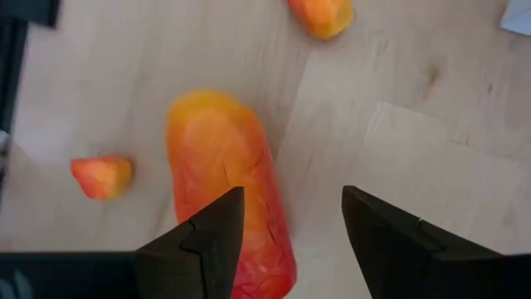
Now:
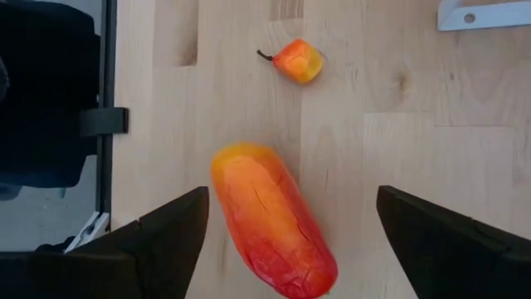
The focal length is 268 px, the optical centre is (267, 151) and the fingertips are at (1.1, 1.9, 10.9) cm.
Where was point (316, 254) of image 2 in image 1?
[279, 259]
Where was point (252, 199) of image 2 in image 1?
[217, 176]
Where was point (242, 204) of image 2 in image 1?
[201, 178]
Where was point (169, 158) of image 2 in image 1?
[111, 83]
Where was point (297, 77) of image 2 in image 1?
[314, 26]
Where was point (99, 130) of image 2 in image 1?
[15, 12]
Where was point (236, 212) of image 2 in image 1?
[190, 185]
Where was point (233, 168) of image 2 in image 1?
[200, 126]
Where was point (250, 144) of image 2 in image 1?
[229, 99]
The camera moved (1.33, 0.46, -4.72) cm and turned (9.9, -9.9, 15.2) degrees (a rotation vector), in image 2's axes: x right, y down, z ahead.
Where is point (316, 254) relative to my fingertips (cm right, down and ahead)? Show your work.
Same point in image 1: (279, 259)
Lens distortion: small
Without the rotation = (279, 259) rotated by (-9.9, 9.9, -15.2) degrees = (368, 307)
Parallax in y = 307 - 254 = 53 px
Pixels from centre = 307 - 151 = 156 px
Depth = (focal length * move down - pixels from centre * move ahead) / parallax = (268 * 0.46 - 156 * (-4.72)) / 53 = (123.28 - (-736.32)) / 53 = 859.6 / 53 = 16.2 cm
Right of the camera = (x - centre x) * depth / focal length = (316 - 267) * 16.2 / 268 = 3.0 cm
Down from the camera = (y - centre y) * depth / focal length = (254 - 151) * 16.2 / 268 = 6.2 cm
From the fingertips = (right, down, depth) - fingertips = (3.0, 6.2, 16.2) - (1.1, 1.9, 10.9) = (1.9, 4.3, 5.3) cm
Between the fingers? no
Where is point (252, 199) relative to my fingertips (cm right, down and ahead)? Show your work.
Same point in image 1: (217, 176)
Lens distortion: small
Without the rotation = (217, 176) rotated by (-9.9, 9.9, -15.2) degrees = (277, 229)
Parallax in y = 229 - 199 = 30 px
Pixels from centre = 229 - 151 = 78 px
Depth = (focal length * move down - pixels from centre * move ahead) / parallax = (268 * 0.46 - 78 * (-4.72)) / 30 = (123.28 - (-368.16)) / 30 = 491.44 / 30 = 16.4 cm
Right of the camera = (x - centre x) * depth / focal length = (252 - 267) * 16.4 / 268 = -0.9 cm
Down from the camera = (y - centre y) * depth / focal length = (199 - 151) * 16.4 / 268 = 2.9 cm
From the fingertips = (right, down, depth) - fingertips = (-0.9, 2.9, 16.4) - (1.1, 1.9, 10.9) = (-2.0, 1.0, 5.5) cm
Between the fingers? no
